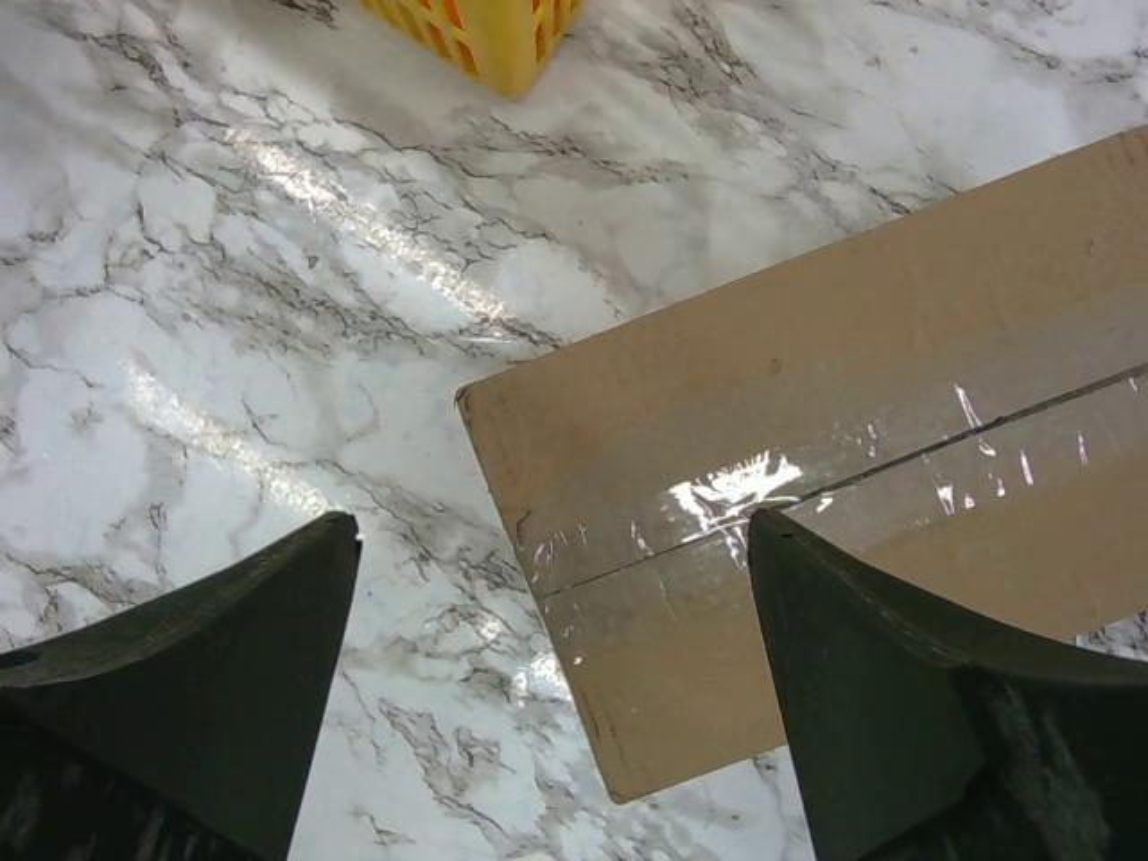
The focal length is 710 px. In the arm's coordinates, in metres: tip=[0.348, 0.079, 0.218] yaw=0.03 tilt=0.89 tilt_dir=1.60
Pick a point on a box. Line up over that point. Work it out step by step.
Box: at (922, 384)
Where the gripper would land: (561, 496)
Offset right in the picture: about 0.128 m
Offset up in the picture: about 0.038 m
Picture right, in the arm's axes = (cos(yaw), sin(yaw)) = (cos(0.03), sin(0.03)) = (1.000, 0.030)
Picture up, in the arm's axes = (-sin(yaw), cos(yaw)) = (-0.030, 1.000)
Move = offset right * picture right + offset up * picture up = 0.128 * (1.000, 0.030) + 0.038 * (-0.030, 1.000) = (0.127, 0.042) m
New position = tip + move = (0.348, 0.079) + (0.127, 0.042) = (0.475, 0.121) m
Length of the move = sqrt(0.127^2 + 0.042^2) = 0.134 m
Lined up already (within 0.02 m)? 0.134 >= 0.02, so no
